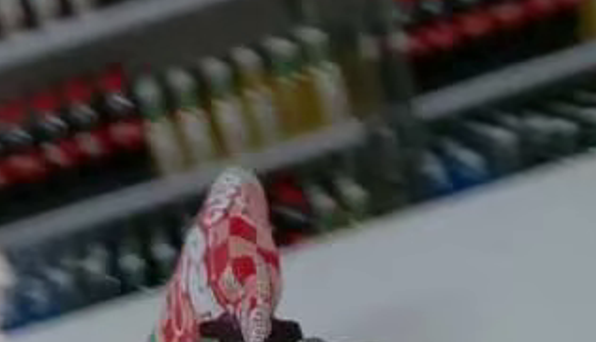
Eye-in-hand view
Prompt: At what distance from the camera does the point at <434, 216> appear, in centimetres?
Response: about 59.5cm

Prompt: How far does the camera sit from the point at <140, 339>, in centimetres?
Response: about 50.2cm

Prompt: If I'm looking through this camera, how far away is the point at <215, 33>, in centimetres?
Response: about 153.2cm

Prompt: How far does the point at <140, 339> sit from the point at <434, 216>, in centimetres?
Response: about 28.8cm

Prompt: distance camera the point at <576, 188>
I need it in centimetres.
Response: about 58.3cm

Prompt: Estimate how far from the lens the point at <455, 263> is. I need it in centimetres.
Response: about 50.6cm

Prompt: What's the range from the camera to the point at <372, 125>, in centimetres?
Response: about 128.8cm

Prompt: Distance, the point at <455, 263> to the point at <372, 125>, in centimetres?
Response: about 80.0cm

